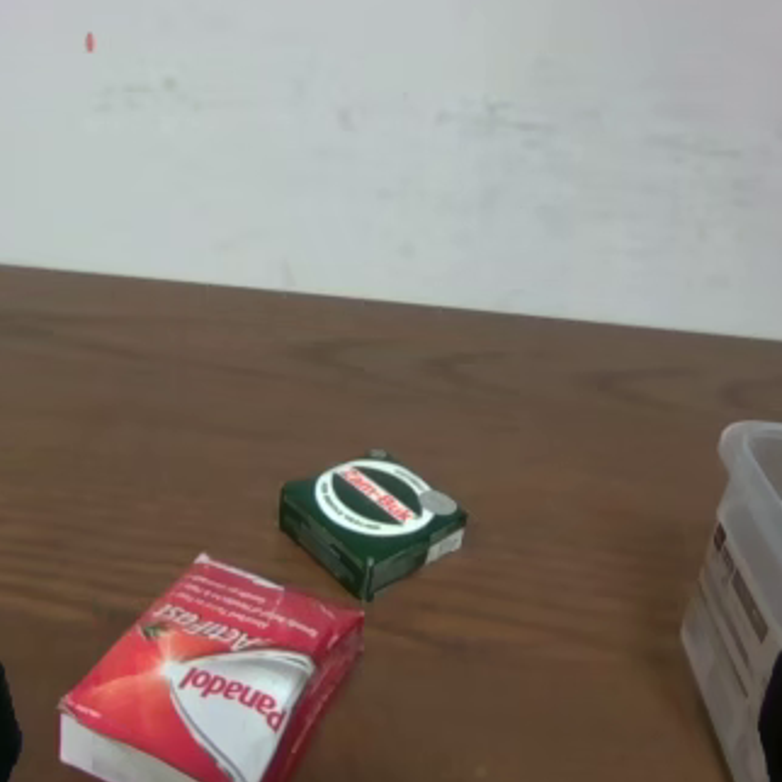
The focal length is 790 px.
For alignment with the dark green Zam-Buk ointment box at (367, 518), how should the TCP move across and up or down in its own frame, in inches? left: 0.1 inches, down: 4.8 inches
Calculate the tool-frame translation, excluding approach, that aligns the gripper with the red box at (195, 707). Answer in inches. left: 2.1 inches, down: 4.6 inches
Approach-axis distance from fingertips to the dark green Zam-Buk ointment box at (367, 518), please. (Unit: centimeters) approx. 22.2 centimeters
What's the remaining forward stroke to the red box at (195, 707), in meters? approx. 0.110 meters
